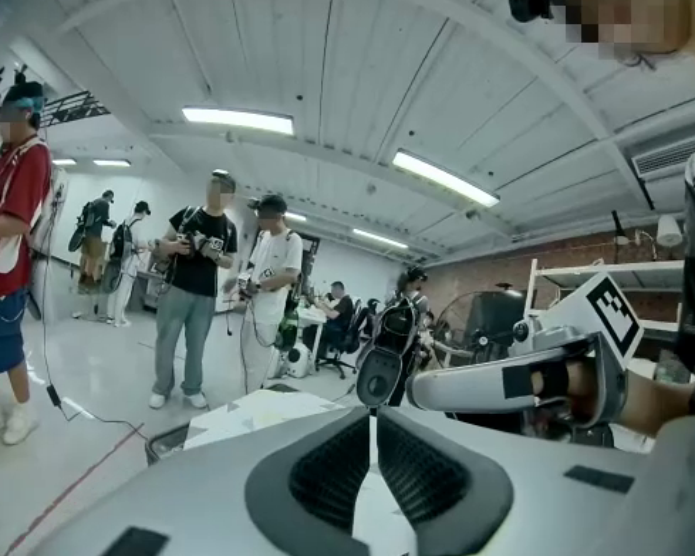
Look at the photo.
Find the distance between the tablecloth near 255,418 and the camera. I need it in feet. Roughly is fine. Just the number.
2
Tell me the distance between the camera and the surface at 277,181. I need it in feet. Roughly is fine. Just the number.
13
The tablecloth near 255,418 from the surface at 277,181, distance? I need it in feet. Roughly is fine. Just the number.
14
